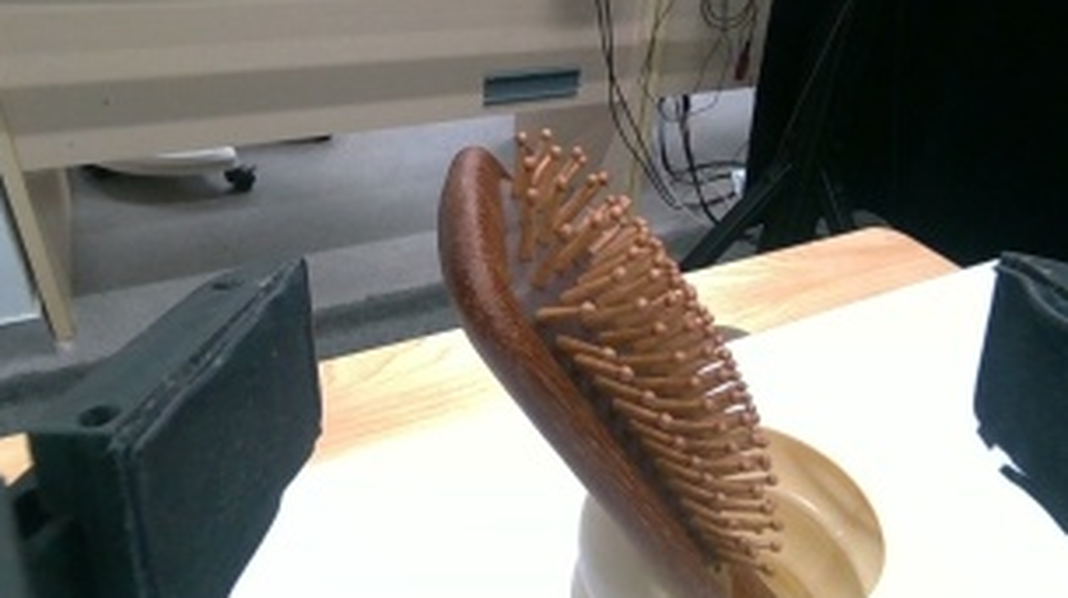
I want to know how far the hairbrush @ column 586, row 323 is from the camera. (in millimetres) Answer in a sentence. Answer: The hairbrush @ column 586, row 323 lies at roughly 148mm from the camera.
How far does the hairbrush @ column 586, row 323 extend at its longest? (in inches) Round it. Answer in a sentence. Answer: Tip to tip, the hairbrush @ column 586, row 323 measures about 5in.
